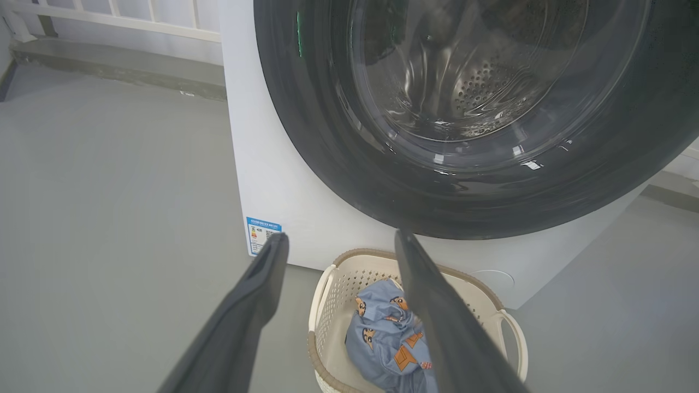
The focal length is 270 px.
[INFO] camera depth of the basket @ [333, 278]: 43.2 centimeters.
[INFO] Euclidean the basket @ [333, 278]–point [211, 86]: 94.1 centimeters.
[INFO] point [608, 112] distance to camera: 27.9 centimeters.
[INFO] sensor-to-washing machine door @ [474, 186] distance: 36.4 centimeters.
